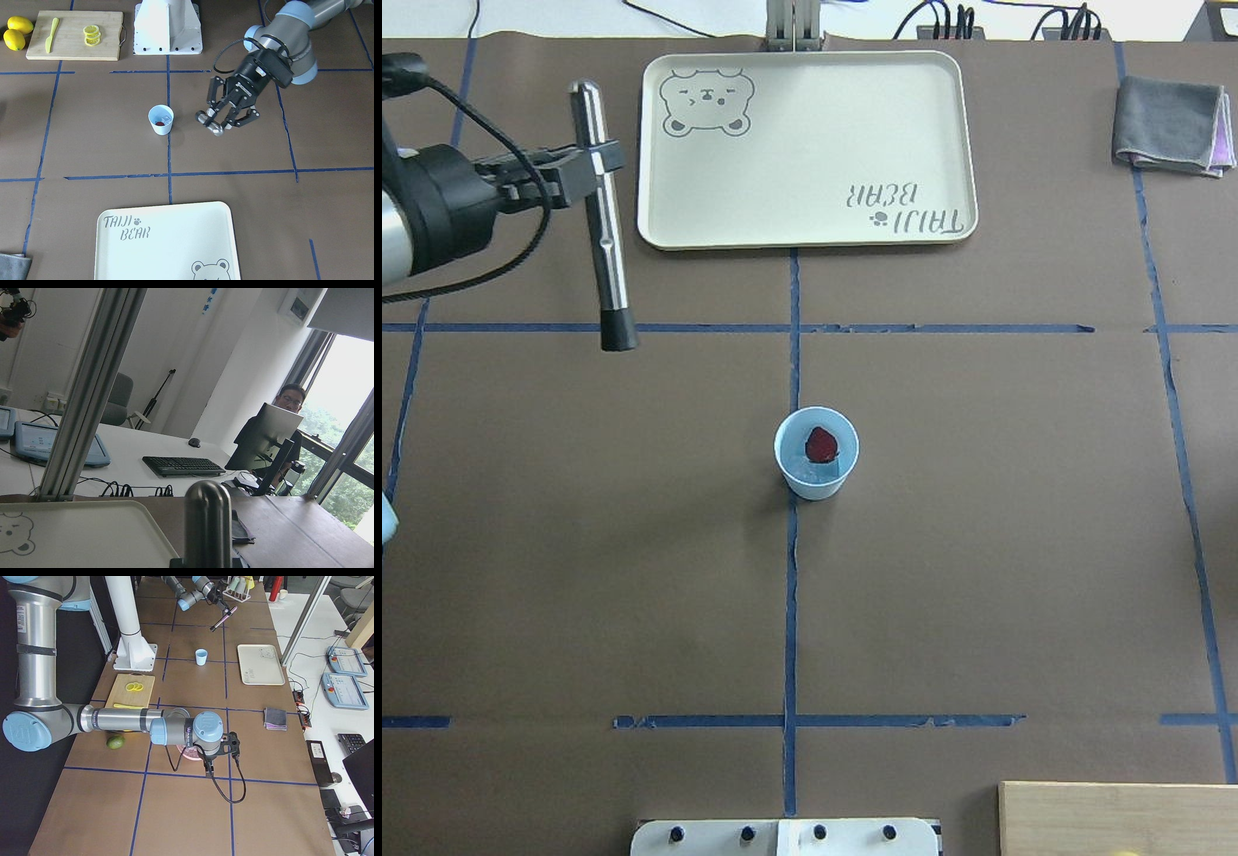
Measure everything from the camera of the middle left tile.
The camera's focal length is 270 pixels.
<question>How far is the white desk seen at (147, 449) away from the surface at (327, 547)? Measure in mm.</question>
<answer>Estimated: 831 mm.</answer>
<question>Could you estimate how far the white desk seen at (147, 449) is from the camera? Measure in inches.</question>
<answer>The white desk seen at (147, 449) sits about 51.3 in away.</answer>
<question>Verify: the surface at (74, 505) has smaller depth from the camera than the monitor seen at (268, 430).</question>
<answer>yes</answer>
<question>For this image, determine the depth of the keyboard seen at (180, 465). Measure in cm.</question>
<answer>123.3 cm from the camera.</answer>
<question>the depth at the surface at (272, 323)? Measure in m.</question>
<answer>It's 2.459 m away.</answer>
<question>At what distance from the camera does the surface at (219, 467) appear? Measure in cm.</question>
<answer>The surface at (219, 467) sits about 141.6 cm away.</answer>
